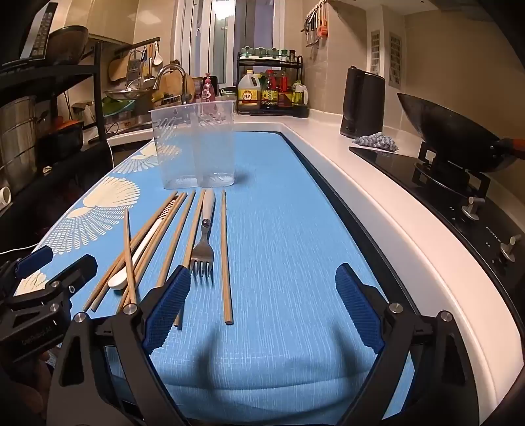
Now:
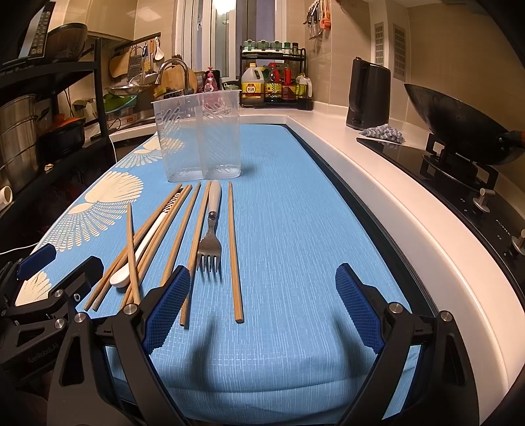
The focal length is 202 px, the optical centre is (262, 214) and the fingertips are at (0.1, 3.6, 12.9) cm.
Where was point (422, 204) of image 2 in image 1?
[410, 213]
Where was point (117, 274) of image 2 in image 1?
[115, 277]
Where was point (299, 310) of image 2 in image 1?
[285, 314]
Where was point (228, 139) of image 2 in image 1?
[223, 147]
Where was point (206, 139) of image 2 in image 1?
[201, 146]
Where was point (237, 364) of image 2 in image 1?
[225, 362]
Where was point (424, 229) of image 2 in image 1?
[409, 237]
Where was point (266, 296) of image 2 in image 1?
[255, 300]
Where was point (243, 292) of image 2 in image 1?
[233, 296]
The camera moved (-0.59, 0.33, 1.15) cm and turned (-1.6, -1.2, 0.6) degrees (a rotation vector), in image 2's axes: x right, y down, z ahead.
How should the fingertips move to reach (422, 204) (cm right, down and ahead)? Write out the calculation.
In image 1: (410, 213)
Lens distortion: too large to triangulate
Depth ~ 18.6 cm
Right of the camera ~ 19.3 cm
Down from the camera ~ -1.2 cm
Offset = (right, down, depth) - fingertips = (19.3, -1.2, 18.6) - (0.1, 3.6, 12.9) = (19.2, -4.8, 5.7) cm
Would closing now pinch that exact spot? no
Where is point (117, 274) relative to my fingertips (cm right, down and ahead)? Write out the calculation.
In image 1: (115, 277)
Lens distortion: too large to triangulate
Depth ~ 15.6 cm
Right of the camera ~ -14.4 cm
Down from the camera ~ 5.9 cm
Offset = (right, down, depth) - fingertips = (-14.4, 5.9, 15.6) - (0.1, 3.6, 12.9) = (-14.5, 2.3, 2.7) cm
Would closing now pinch that exact spot? no
